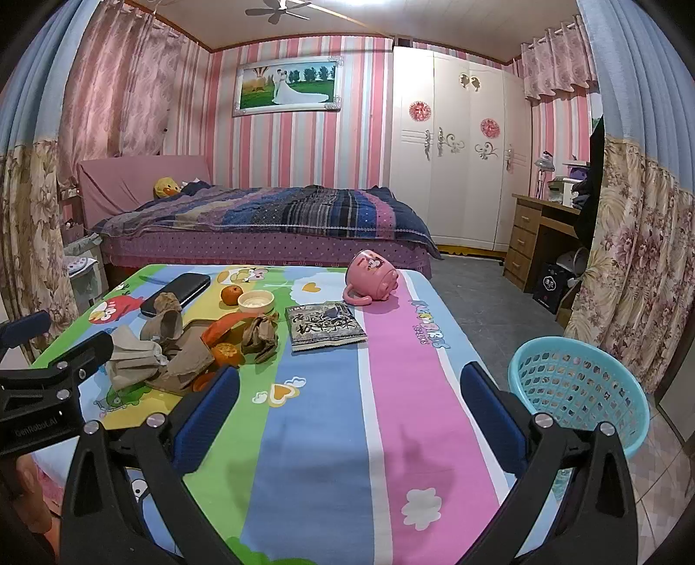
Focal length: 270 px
Q1. A tight bounding box around the tipped pink mug must grow to also include the crumpled wrapper. Which side edge has to be pushed outward, the right or left one?
A1. left

Q2. If I put my fingers on the left side of the crumpled wrapper, from the camera's view, are they between the crumpled wrapper and the tipped pink mug?
A2. no

Q3. Which of the tipped pink mug or the crumpled wrapper would a ball rolled straight from the camera at constant speed hit first, if aimed at each in turn?
A3. the crumpled wrapper

Q4. If the crumpled wrapper and the tipped pink mug were slid sideways until both sat on one line of sight from the camera, which would block the view of the other, the tipped pink mug or the crumpled wrapper?
A4. the crumpled wrapper

